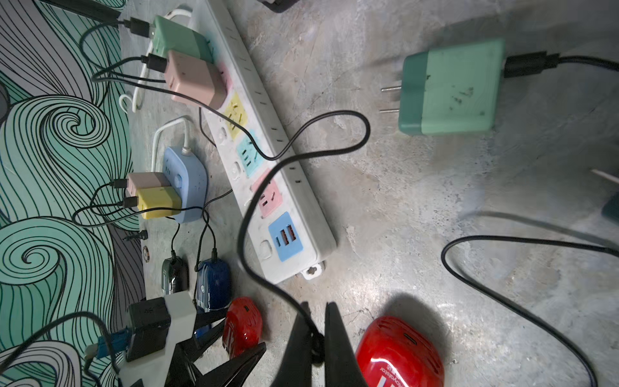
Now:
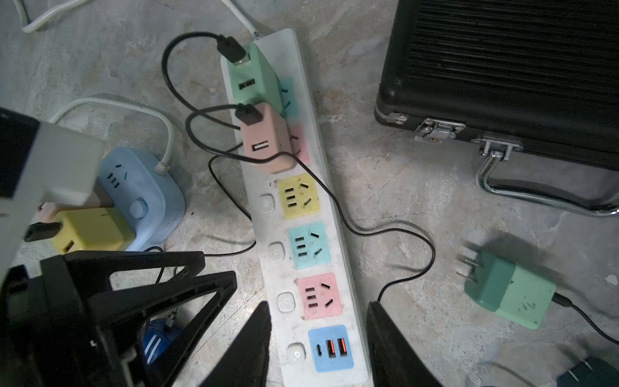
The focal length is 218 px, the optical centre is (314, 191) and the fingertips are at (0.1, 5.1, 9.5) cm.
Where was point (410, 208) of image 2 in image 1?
[332, 76]
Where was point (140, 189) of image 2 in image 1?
[176, 168]
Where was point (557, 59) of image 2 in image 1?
out of view
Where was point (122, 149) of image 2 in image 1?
[167, 148]
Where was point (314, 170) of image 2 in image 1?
[236, 88]
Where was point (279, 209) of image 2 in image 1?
[228, 135]
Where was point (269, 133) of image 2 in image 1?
[173, 68]
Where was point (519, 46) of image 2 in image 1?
out of view
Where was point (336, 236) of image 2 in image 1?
[263, 134]
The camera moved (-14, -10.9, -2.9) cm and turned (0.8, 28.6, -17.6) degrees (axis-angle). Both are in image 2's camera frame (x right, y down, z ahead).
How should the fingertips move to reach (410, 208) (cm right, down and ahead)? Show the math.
In image 1: (332, 76)
Lens distortion: small
Corrected for the turn = (332, 76) rotated by (-0.8, -28.6, 17.6) degrees = (257, 69)
Parallax in x = 257 − 410 = -153 px
Pixels from centre = 257 − 314 = -57 px
Depth = (focal length × move right − pixels from centre × move ahead) ÷ parallax = (218 × (-14) − (-57) × (-2.9)) ÷ (-153) = (-3052 − 165.3) ÷ (-153) = -3217.3 ÷ (-153) = 21.0 cm
Right of the camera = (x − centre x) × depth ÷ focal length = (410 − 314) × 21.0 ÷ 218 = 9.2 cm
Down from the camera = (y − centre y) × depth ÷ focal length = (208 − 191) × 21.0 ÷ 218 = 1.6 cm
Offset = (right, down, depth) − fingertips = (9.2, 1.6, 21.0) − (0.1, 5.1, 9.5) = (9.1, -3.5, 11.5) cm
Is that point where the fingertips would close? no
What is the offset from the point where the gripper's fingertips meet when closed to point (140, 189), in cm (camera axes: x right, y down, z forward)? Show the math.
In image 1: (176, 168)
Lens distortion: small
Corrected for the turn = (176, 168) rotated by (-0.8, -28.6, 17.6) degrees = (-44, 63)
Parallax in x = -44 − 140 = -184 px
Pixels from centre = -44 − 314 = -358 px
Depth = (focal length × move right − pixels from centre × move ahead) ÷ parallax = (218 × (-14) − (-358) × (-2.9)) ÷ (-184) = (-3052 − 1038.2) ÷ (-184) = -4090.2 ÷ (-184) = 22.2 cm
Right of the camera ≈ -17.9 cm
Down from the camera ≈ -0.1 cm
Offset = (right, down, depth) − fingertips = (-17.9, -0.1, 22.2) − (0.1, 5.1, 9.5) = (-18.0, -5.2, 12.7) cm
Is that point where the fingertips would close? no
